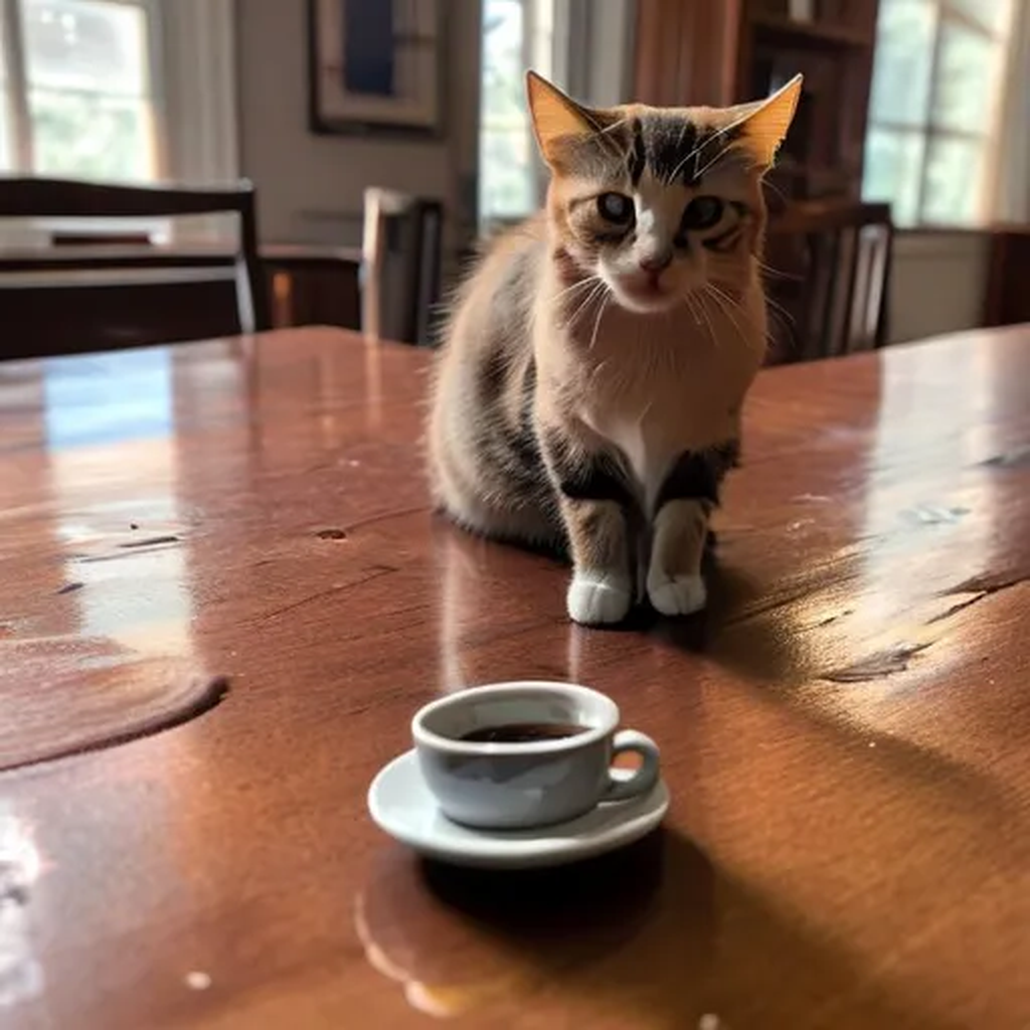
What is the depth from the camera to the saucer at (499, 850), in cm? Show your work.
Edges: (367, 792), (660, 824)
Real size across the line of sight ≈ 11.7 cm
Apparent size = √((660 - 367)² + (824 - 792)²) = 295 px
Focal length ≈ 1190 px
Distance from the camera = focal length × real size / apparent size = 1190 × 11.7 / 295 = 47.2 cm
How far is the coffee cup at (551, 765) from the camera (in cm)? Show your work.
Edges: (424, 779), (654, 742)
Real size across the line of sight ≈ 9.3 cm
Apparent size = √((654 - 424)² + (779 - 742)²) = 233 px
Distance from the camera = focal length × real size / apparent size = 1190 × 9.3 / 233 = 47.5 cm
